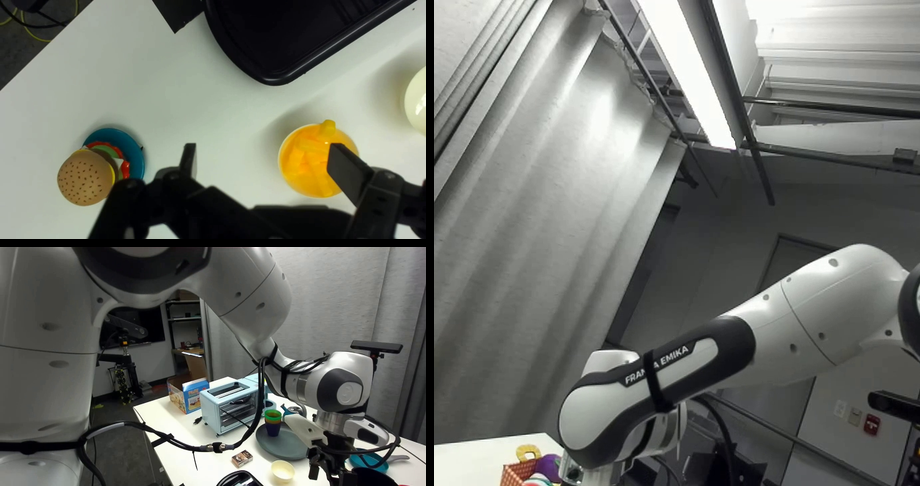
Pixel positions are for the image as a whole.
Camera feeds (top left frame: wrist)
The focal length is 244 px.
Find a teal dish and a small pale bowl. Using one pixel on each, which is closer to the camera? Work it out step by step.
Teal dish: at (134, 155), depth ≈ 32.3 cm
Small pale bowl: at (281, 154), depth ≈ 27.0 cm
Compare the depths: 27.0 < 32.3
Closer: small pale bowl
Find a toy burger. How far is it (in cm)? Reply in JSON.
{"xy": [86, 177], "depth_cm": 27.9}
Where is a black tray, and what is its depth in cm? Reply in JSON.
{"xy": [271, 77], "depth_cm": 26.0}
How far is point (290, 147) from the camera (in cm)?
26.5
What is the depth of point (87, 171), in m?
0.279
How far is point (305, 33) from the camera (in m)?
0.277
